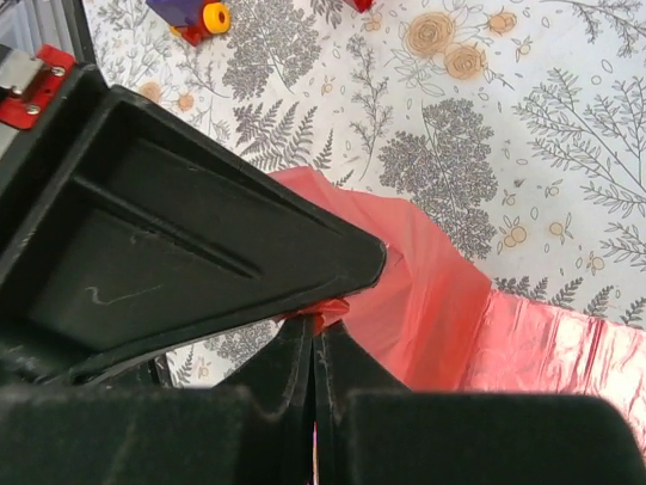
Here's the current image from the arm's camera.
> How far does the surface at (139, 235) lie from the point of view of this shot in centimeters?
11.5
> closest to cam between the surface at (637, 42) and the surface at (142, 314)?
surface at (142, 314)
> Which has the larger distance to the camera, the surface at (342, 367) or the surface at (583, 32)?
surface at (583, 32)
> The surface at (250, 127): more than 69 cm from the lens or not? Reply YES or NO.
NO
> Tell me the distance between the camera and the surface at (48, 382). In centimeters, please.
9.6
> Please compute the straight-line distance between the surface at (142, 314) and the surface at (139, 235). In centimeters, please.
1.9
